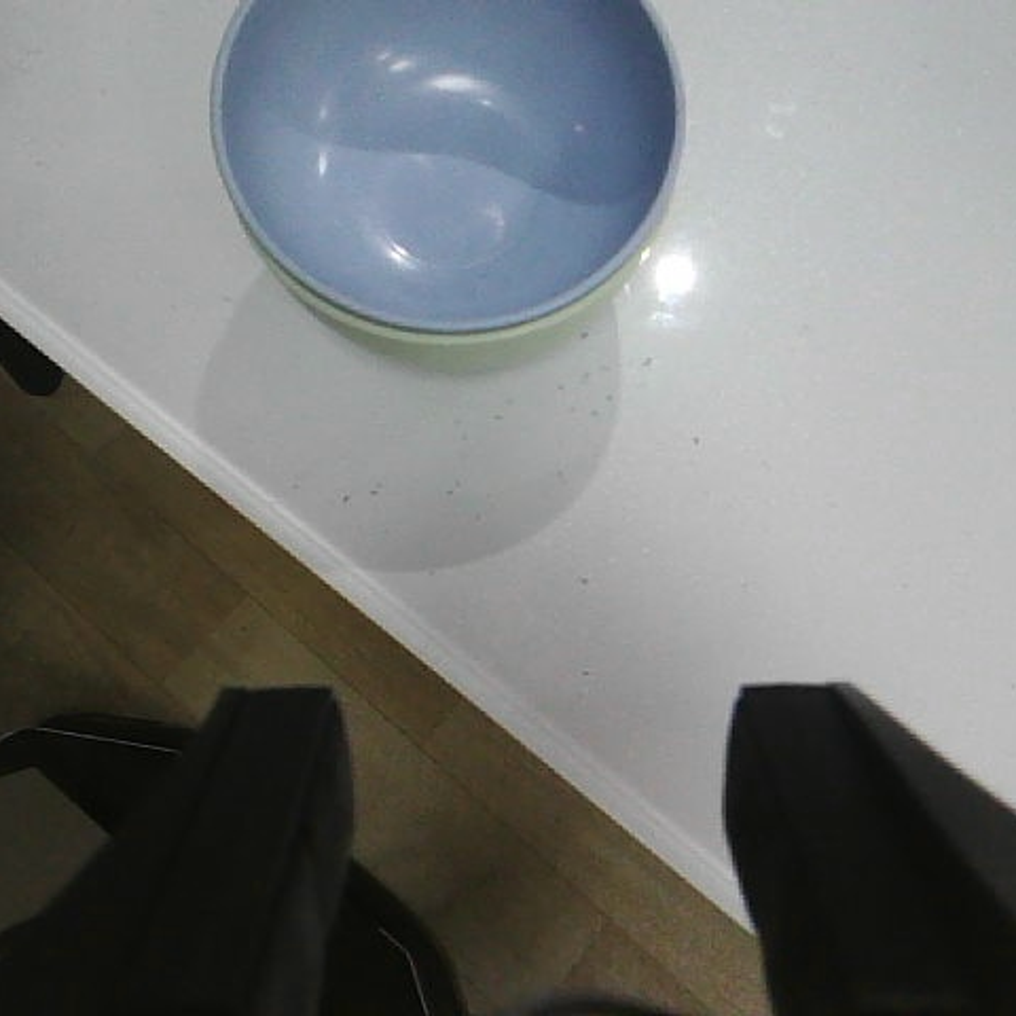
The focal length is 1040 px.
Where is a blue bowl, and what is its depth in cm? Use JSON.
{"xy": [447, 168], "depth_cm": 36.7}
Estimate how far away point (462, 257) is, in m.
0.356
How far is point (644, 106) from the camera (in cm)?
32.2
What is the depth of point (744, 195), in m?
0.379
